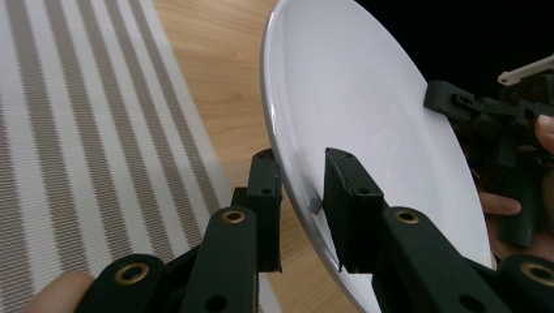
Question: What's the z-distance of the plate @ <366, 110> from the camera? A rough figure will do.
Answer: Roughly 20 cm.

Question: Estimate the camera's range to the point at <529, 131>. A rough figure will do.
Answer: Somewhere near 22 cm.

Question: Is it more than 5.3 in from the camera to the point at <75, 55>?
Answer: Yes.

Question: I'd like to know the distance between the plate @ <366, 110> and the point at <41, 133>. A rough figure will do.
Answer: 21 cm or so.

